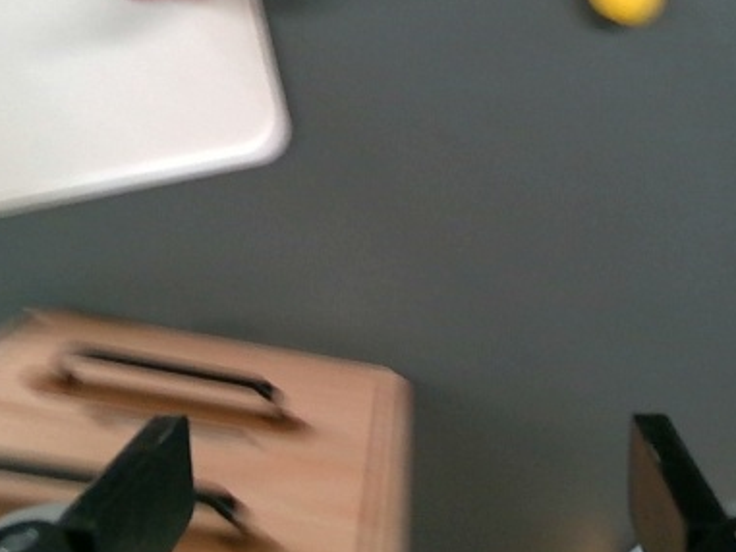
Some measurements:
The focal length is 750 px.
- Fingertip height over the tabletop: 50cm
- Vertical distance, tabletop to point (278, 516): 23cm
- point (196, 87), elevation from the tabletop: 0cm
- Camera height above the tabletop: 64cm
